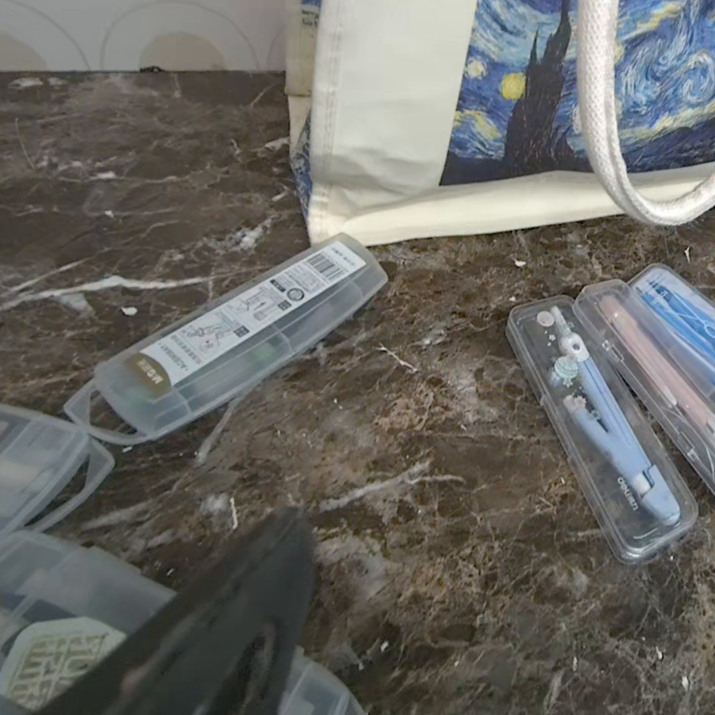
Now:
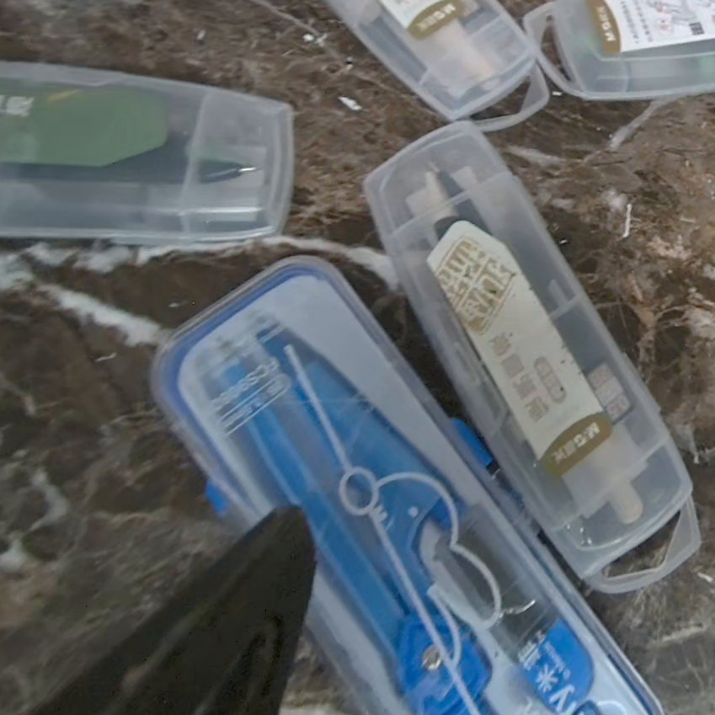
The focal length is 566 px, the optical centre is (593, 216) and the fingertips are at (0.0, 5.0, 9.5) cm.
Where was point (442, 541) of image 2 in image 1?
out of view
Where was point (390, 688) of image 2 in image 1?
out of view
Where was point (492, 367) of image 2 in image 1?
out of view
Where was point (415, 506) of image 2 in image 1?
out of view
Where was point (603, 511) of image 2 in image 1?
out of view
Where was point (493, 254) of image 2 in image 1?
[74, 634]
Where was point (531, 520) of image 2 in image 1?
out of view
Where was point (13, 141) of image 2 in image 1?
out of view
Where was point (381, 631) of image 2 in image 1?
out of view
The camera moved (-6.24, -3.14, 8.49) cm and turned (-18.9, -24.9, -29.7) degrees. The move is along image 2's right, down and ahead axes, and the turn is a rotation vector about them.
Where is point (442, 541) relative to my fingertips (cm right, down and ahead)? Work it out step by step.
Same point in image 1: out of view, so can't triangulate
Estimated depth ≈ 14.5 cm
Right of the camera ≈ -3.9 cm
Down from the camera ≈ 7.8 cm
Offset = (right, down, depth) - fingertips = (-3.9, 7.8, 14.5) - (0.0, 5.0, 9.5) = (-3.9, 2.8, 5.0) cm
Would closing now pinch that exact spot? no
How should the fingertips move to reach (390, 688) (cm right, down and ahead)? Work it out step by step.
Same point in image 1: out of view, so can't triangulate
Estimated depth ≈ 13.4 cm
Right of the camera ≈ -4.8 cm
Down from the camera ≈ 10.5 cm
Offset = (right, down, depth) - fingertips = (-4.8, 10.5, 13.4) - (0.0, 5.0, 9.5) = (-4.8, 5.5, 3.9) cm
Would closing now pinch that exact spot? no
